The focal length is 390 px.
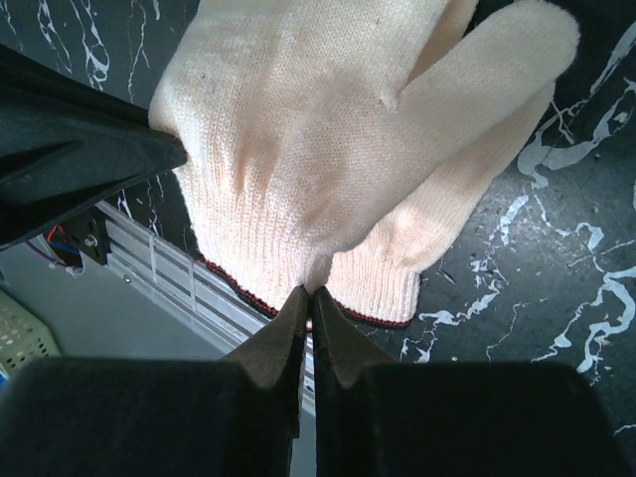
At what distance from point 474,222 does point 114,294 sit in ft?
1.36

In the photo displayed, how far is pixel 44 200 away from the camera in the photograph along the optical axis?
14.8 cm

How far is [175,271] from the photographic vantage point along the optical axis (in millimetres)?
353

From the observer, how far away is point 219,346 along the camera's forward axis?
372 millimetres

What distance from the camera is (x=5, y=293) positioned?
27.74 inches

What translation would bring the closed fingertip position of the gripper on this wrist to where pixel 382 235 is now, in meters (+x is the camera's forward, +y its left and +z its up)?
(0.054, -0.035, 0.024)

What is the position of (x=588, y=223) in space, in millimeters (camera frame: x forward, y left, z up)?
(156, -109, 8)

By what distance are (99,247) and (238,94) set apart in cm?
32.9

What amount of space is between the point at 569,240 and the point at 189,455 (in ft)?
0.58

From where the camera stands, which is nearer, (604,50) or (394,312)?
(604,50)

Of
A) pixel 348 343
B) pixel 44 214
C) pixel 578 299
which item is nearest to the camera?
pixel 348 343

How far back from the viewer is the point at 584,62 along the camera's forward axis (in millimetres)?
133

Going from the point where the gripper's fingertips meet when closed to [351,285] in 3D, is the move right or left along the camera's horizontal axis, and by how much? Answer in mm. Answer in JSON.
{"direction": "right", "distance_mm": 22}

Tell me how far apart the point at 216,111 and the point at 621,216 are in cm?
15.7

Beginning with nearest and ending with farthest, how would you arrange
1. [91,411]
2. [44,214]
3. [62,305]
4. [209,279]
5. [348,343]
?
1. [91,411]
2. [348,343]
3. [44,214]
4. [209,279]
5. [62,305]

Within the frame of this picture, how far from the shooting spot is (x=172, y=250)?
33.9 centimetres

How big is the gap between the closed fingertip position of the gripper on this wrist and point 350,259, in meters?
0.07

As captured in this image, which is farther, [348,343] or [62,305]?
[62,305]

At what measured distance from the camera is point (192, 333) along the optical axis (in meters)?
0.39

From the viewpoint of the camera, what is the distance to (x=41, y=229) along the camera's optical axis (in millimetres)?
149

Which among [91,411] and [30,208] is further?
[30,208]

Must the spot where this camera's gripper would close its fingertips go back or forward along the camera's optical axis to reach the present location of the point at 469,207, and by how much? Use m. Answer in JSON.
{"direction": "forward", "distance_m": 0.025}

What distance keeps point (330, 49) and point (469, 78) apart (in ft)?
0.15

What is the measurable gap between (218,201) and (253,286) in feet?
0.12

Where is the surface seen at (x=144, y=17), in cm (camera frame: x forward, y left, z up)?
(22.7, 10.3, 13.3)

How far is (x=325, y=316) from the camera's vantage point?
107 millimetres

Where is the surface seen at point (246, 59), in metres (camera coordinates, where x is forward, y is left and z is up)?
(0.132, 0.024, 0.062)
